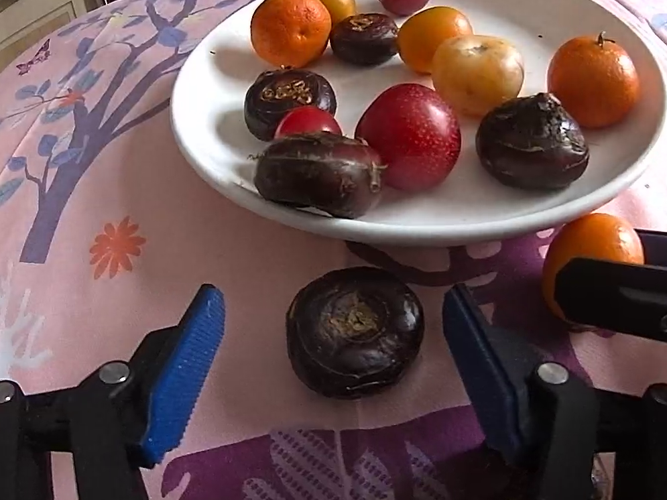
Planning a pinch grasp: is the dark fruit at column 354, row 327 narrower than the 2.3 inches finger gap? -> Yes
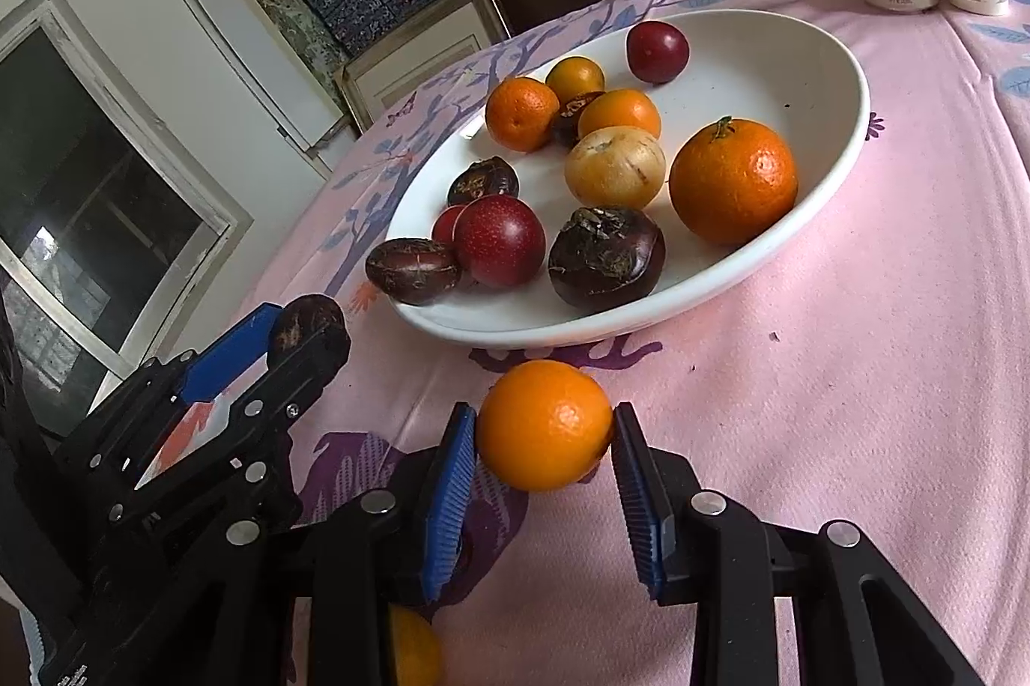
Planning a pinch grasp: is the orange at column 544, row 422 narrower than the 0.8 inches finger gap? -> No
